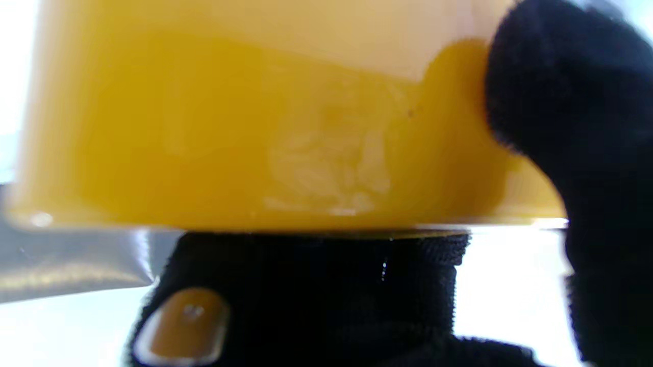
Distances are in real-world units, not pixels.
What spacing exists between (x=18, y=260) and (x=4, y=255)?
1.8 centimetres

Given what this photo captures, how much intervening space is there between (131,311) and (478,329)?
0.69 meters

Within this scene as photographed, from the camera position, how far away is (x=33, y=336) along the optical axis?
368 millimetres

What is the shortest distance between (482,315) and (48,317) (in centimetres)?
81.3

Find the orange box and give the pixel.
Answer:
(266, 133)

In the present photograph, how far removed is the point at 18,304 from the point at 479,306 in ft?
2.77

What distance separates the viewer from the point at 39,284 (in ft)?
1.27

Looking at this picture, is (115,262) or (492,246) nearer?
(115,262)

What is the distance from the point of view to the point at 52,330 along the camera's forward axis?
0.38m

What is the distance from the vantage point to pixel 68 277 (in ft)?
1.31

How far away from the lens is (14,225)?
1.297 ft

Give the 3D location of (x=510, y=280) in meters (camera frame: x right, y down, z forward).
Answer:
(0.477, 0.247, 0.710)

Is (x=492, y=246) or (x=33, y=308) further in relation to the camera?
(x=492, y=246)

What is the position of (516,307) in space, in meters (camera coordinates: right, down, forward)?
(0.478, 0.308, 0.692)

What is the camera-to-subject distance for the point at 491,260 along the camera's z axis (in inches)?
27.81

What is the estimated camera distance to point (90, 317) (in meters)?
0.40

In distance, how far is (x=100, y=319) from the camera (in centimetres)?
39.9
